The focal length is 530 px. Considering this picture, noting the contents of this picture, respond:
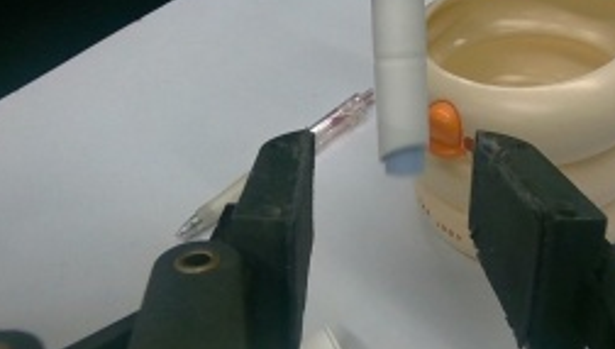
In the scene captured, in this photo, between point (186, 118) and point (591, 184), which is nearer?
point (591, 184)

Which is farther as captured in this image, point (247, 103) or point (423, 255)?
point (247, 103)

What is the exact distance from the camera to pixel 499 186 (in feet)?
0.272

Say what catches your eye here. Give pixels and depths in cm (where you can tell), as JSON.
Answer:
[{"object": "white sheet", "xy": [50, 181], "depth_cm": 37.1}, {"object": "clear pen", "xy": [342, 120]}, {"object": "squat bowl", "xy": [547, 81]}]

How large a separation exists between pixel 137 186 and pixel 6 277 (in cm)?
8.7

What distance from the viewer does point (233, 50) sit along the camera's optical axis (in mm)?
430

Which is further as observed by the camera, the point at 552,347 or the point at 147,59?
the point at 147,59

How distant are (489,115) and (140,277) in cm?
20.5

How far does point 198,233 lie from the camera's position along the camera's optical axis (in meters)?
0.301

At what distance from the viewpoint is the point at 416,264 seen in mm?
250

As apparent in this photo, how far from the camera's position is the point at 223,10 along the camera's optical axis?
1.580 ft

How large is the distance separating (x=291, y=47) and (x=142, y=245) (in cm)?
19.0

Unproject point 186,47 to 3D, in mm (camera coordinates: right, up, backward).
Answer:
(-101, 108, -451)

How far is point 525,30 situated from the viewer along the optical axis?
23.3cm

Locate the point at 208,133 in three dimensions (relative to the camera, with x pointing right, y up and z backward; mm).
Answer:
(-66, 29, -363)

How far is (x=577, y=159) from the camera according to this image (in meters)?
0.175

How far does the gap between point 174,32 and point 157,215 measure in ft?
0.714

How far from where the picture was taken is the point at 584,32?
8.63 inches
